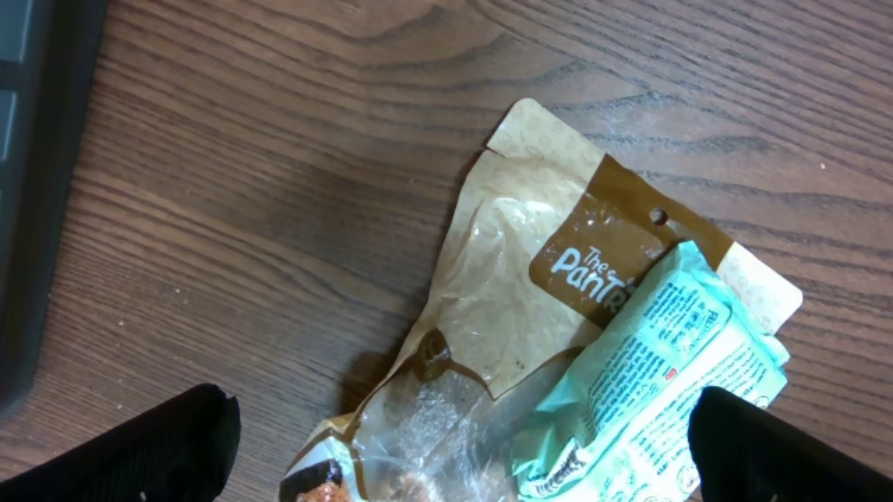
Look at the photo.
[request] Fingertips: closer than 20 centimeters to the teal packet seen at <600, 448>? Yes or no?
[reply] yes
